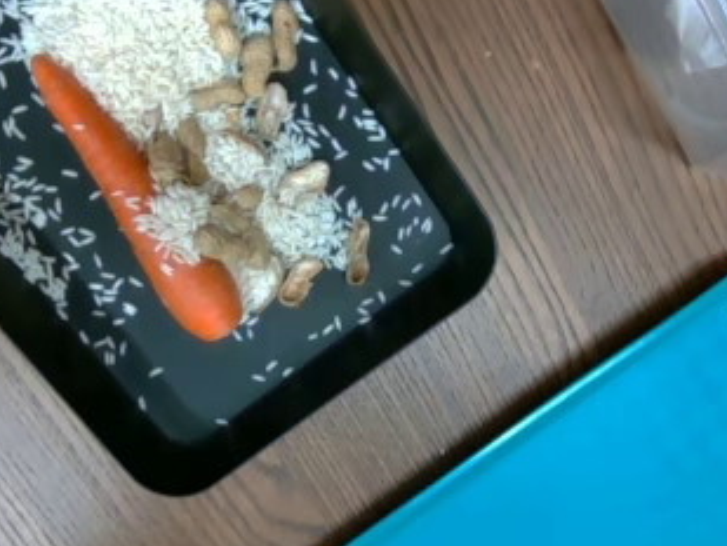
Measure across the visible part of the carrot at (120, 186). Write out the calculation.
Physical size ≈ 13.6 cm
Edges: (31, 65), (230, 334)
Apparent size = √((230 - 31)² + (334 - 65)²) = 335 px
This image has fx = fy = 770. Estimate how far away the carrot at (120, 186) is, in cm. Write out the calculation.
Depth = focal length × physical size / apparent size = 770 × 13.6 / 335 = 31.3 cm
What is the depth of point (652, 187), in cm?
35.6
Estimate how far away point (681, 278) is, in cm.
36.9
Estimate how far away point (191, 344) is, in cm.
35.5
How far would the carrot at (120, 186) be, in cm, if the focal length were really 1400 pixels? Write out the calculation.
Depth = focal length × physical size / apparent size = 1400 × 13.6 / 335 = 56.8 cm
